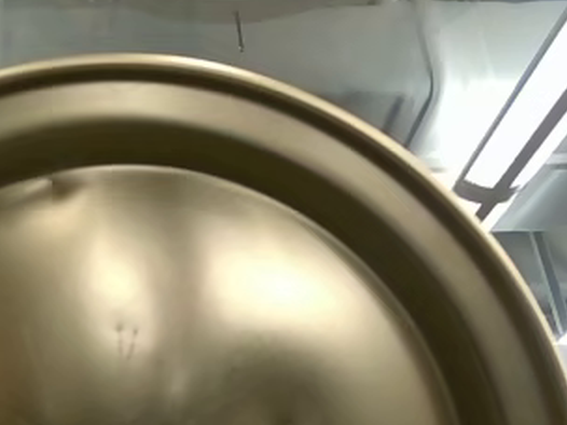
depth reading for the round golden metal lid at pixel (137, 265) (mm) = 151
